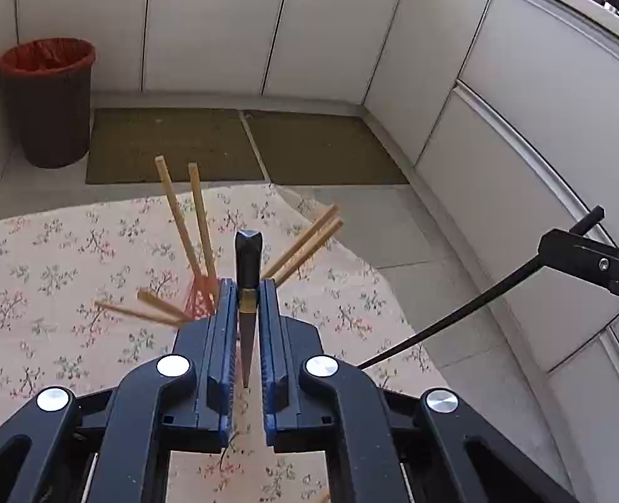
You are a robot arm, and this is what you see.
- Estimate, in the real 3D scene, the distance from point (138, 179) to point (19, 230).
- 52.6 cm
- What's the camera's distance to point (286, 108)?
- 132.4 cm
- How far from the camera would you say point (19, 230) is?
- 43.6 cm
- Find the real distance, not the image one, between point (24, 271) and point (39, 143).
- 59.1 cm
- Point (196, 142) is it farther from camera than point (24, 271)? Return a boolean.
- True
